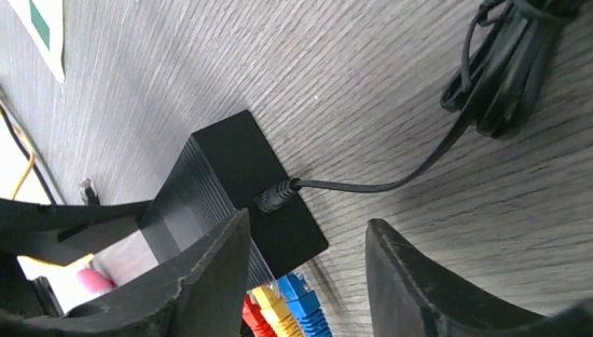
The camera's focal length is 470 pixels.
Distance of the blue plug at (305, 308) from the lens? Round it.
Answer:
Relative to the camera, the blue plug at (305, 308) sits at a depth of 19cm.
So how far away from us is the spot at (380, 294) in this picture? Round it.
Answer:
Measured from the camera, the spot at (380, 294) is 11cm away.
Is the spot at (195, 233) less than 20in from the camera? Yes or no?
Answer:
Yes.
